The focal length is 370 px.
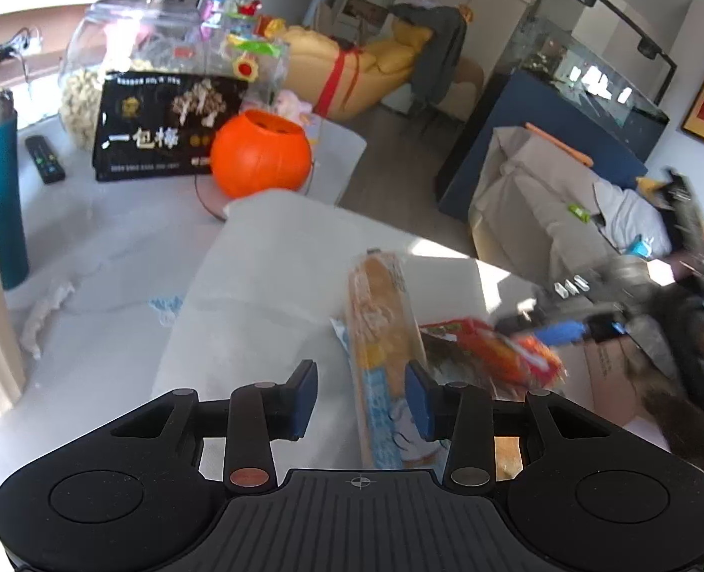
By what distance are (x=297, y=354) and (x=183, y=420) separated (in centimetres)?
14.9

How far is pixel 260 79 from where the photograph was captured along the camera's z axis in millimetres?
525

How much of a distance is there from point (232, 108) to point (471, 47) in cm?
487.5

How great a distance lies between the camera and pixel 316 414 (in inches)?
7.83

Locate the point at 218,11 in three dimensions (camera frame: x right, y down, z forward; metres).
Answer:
(-1.146, -2.310, 2.399)

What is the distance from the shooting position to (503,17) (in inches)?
148.11

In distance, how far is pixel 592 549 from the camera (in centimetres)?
3.8

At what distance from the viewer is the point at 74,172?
0.432 meters

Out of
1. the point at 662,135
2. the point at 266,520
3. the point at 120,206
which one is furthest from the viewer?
the point at 662,135

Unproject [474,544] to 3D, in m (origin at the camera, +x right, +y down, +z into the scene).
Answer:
(0.018, 0.039, 0.045)

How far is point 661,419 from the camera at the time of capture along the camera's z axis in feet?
0.753

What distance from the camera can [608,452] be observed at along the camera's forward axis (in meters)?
0.059

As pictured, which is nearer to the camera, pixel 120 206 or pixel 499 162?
pixel 120 206

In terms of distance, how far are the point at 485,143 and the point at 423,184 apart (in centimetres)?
54.5

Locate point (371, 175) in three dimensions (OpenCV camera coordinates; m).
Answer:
(0.105, -0.610, 2.004)

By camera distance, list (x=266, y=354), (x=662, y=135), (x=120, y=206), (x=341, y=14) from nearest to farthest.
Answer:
(x=266, y=354) < (x=120, y=206) < (x=662, y=135) < (x=341, y=14)

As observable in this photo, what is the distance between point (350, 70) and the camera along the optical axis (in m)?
1.489

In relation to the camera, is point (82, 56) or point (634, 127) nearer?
point (82, 56)

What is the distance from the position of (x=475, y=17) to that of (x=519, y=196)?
4.267 meters

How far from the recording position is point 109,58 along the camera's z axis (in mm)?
399

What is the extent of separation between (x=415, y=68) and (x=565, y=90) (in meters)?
0.852

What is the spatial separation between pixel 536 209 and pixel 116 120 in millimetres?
1310

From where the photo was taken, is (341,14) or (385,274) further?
(341,14)
